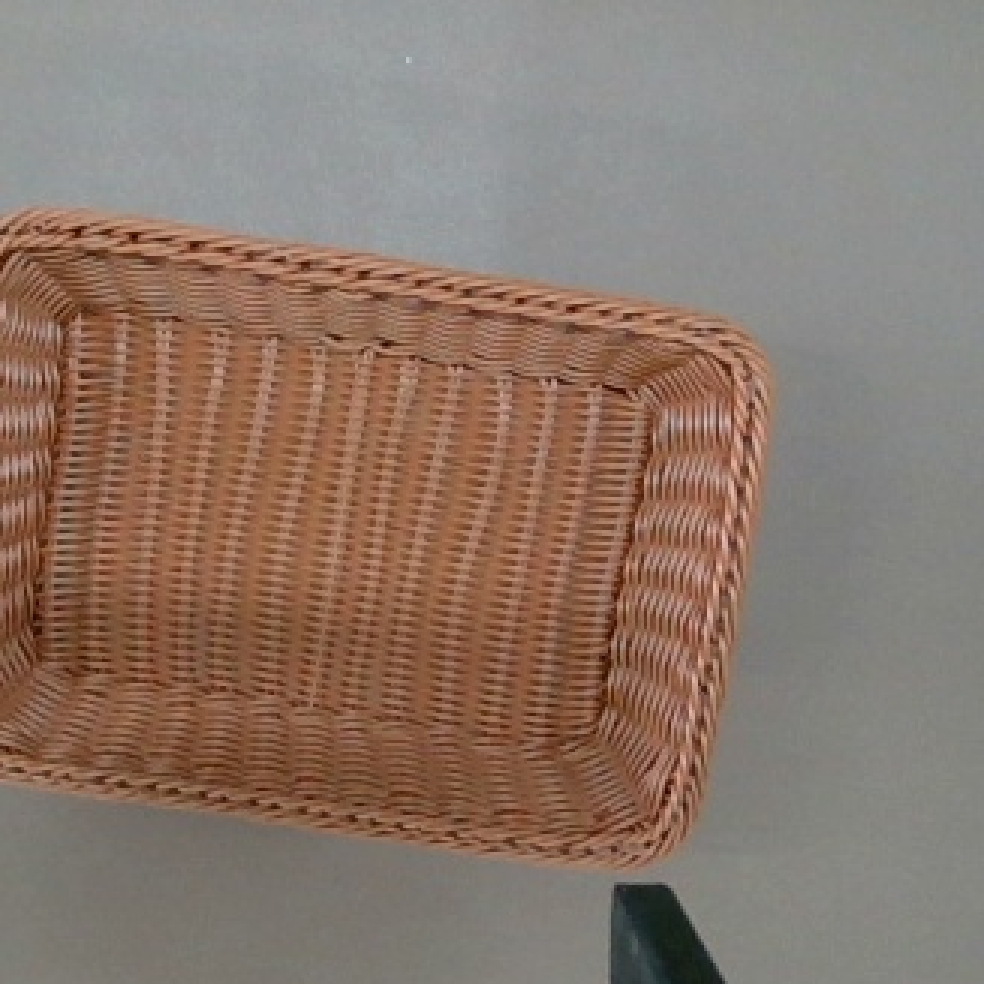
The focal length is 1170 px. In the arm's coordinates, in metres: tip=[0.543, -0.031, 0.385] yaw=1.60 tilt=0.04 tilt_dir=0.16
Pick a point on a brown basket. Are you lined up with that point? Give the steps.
Brown basket: pixel (317, 534)
Spot straight below the gripper: (318, 494)
Error right in the picture ≈ -0.001 m
Error up in the picture ≈ -0.019 m
Picture right, in the arm's axes = (cos(yaw), sin(yaw)) = (cos(1.60), sin(1.60)) = (-0.029, 1.000)
Picture up, in the arm's axes = (-sin(yaw), cos(yaw)) = (-1.000, -0.029)
Move = error right × picture right + error up × picture up = -0.001 × (-0.029, 1.000) + (-0.019) × (-1.000, -0.029) = (0.019, 0.000) m
New position = tip + move = (0.543, -0.031) + (0.019, 0.000) = (0.562, -0.031) m
Length of the move = √(0.019² + 0.000²) = 0.019 m
Lined up (within 0.02 m)? 0.019 < 0.02, so yes
